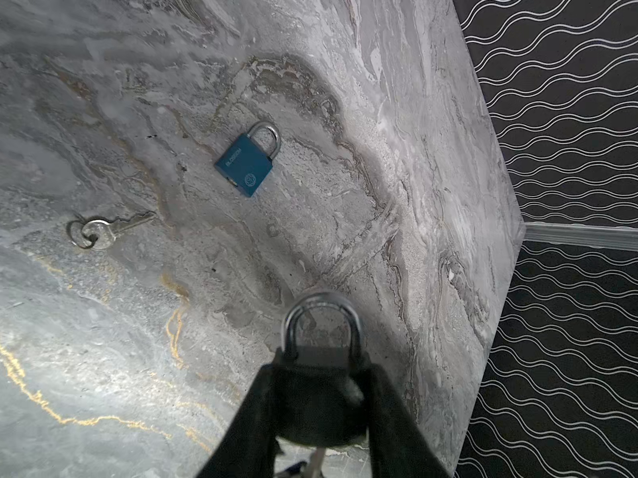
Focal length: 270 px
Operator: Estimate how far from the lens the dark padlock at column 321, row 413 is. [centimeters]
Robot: Roughly 7.5 centimeters.
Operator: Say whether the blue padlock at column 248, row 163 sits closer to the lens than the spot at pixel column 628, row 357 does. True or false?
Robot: True.
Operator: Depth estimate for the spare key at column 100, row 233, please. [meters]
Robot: Roughly 0.179 meters.
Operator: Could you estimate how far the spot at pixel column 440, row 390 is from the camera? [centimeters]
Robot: Roughly 49.9 centimeters.
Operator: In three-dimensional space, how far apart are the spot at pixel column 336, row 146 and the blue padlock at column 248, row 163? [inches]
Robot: Roughly 4.4 inches.
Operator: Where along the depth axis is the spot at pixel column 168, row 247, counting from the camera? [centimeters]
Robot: Roughly 20.5 centimeters.
